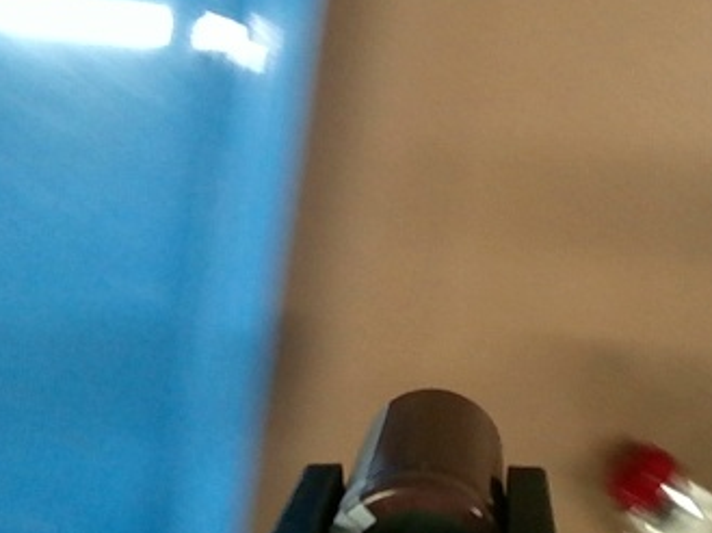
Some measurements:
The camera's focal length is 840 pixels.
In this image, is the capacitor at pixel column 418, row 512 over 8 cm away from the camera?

yes

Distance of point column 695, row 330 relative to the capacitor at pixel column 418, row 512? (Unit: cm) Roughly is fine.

17 cm

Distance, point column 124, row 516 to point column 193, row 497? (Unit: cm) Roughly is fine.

4 cm

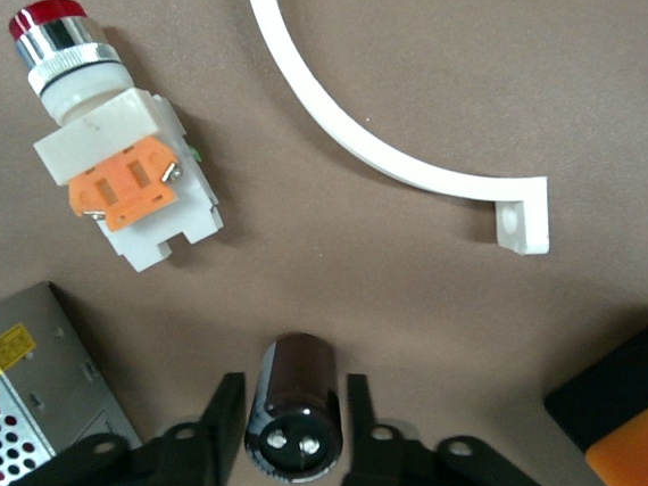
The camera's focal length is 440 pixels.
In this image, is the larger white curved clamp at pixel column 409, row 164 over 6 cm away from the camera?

yes

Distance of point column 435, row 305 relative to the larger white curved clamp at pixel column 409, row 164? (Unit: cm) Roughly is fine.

6 cm

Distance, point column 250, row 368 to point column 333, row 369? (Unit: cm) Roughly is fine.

4 cm

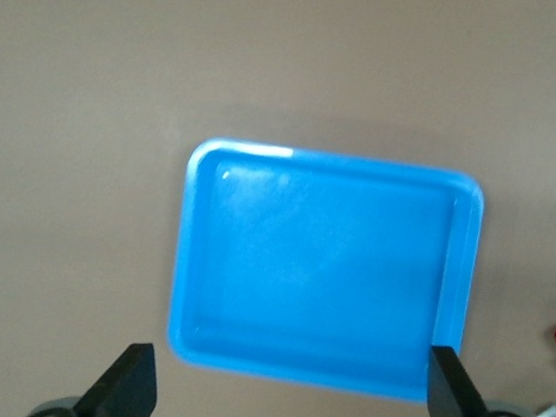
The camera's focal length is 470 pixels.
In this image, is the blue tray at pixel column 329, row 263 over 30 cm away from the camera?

yes

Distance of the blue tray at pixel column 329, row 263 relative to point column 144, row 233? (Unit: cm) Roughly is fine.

23 cm

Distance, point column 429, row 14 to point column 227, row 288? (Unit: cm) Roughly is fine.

40 cm

